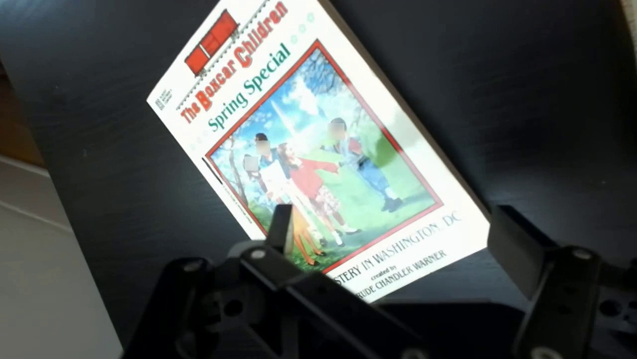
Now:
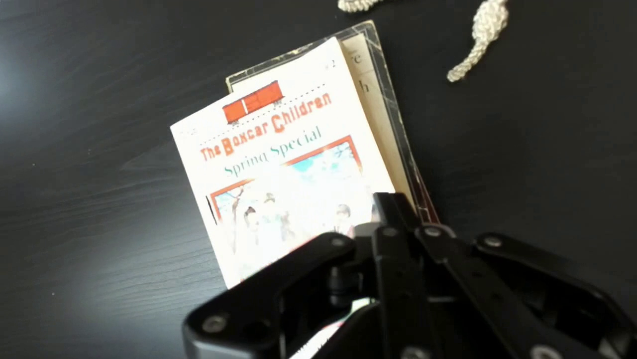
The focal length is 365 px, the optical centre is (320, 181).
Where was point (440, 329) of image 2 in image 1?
on the gripper
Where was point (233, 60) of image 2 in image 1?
out of view
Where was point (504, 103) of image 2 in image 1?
out of view
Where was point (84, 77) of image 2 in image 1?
out of view
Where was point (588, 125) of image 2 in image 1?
out of view
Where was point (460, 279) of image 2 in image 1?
on the gripper
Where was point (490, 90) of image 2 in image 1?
out of view
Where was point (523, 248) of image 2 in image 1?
on the gripper
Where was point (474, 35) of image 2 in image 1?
out of view
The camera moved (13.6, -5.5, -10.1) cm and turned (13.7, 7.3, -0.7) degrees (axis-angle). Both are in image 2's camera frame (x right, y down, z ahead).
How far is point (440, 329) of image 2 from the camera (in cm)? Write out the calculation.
Match in image 1: it moves with the camera, so can't triangulate
Depth by eye ≈ 8.6 cm
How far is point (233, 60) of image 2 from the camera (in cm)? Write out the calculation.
Match in image 1: out of view, so can't triangulate
Depth by eye ≈ 28.5 cm
